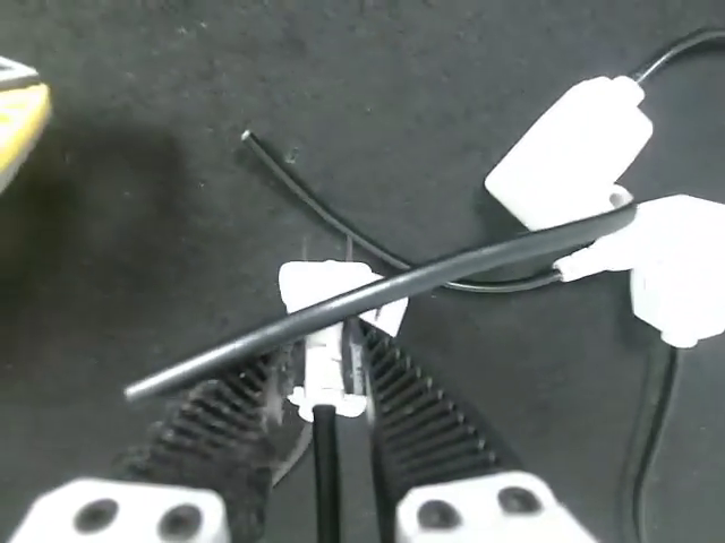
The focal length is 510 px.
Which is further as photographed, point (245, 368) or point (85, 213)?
point (85, 213)

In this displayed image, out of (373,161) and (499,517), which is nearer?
(499,517)

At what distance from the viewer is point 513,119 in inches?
7.07

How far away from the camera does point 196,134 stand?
163mm

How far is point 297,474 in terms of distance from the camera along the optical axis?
7.77 inches

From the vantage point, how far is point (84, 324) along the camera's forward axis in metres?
0.172

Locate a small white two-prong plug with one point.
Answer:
[321,282]

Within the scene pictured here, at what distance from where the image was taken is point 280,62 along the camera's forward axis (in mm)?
163

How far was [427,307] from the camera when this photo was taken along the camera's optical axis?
0.189 metres

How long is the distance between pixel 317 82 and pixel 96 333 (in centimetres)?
11.1

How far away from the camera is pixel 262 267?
0.177 meters

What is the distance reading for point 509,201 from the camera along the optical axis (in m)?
0.177

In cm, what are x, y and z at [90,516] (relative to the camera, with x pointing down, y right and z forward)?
(3.6, -3.8, 7.3)

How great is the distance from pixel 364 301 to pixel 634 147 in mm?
118

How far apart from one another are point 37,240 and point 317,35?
0.110 meters

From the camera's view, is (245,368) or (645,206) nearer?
(245,368)

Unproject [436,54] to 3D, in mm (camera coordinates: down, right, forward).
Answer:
(-69, 26, 170)

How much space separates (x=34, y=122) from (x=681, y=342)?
8.44 inches
